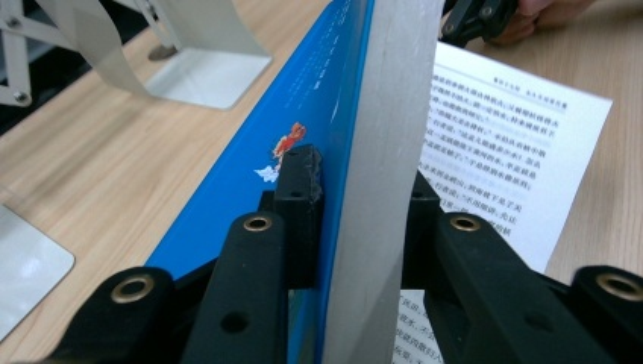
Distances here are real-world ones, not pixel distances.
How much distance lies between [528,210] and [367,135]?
13.6 centimetres

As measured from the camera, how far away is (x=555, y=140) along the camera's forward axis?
0.593 feet

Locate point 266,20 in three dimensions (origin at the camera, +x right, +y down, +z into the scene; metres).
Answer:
(-0.070, -0.204, 0.412)

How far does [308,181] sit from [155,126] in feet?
0.928

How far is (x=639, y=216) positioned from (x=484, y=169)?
88 millimetres

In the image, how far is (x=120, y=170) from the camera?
28.8 centimetres

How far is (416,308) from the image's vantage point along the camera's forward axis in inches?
6.39

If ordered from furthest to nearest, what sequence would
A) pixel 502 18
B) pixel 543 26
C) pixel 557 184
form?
pixel 543 26
pixel 502 18
pixel 557 184

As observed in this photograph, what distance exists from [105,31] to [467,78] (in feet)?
0.952

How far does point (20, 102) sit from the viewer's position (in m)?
0.287

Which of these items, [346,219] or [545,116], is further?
[545,116]

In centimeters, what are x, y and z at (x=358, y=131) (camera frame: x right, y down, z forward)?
(0.8, -1.1, 7.4)

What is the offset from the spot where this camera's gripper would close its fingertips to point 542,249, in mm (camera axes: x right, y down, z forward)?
(96, 30, 46)

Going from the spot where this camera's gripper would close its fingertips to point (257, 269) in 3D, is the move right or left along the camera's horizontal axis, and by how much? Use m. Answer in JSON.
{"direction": "left", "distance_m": 0.022}

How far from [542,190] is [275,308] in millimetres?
171

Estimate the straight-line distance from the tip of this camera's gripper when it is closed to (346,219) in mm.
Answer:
39

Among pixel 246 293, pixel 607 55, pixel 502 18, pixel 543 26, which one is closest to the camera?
pixel 246 293

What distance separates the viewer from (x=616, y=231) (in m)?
0.177

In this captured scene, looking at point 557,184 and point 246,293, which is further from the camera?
point 557,184

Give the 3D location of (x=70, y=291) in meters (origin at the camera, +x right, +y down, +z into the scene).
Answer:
(-0.169, 0.074, 0.220)

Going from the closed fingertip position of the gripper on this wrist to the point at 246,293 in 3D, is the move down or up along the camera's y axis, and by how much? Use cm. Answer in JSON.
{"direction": "down", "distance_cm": 1.7}

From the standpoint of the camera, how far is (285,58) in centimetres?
35.0

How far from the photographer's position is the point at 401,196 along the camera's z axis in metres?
0.075

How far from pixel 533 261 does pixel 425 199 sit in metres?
0.111

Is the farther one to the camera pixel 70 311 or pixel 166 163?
pixel 166 163

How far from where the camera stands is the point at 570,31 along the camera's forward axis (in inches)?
11.29

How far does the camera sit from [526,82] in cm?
18.7
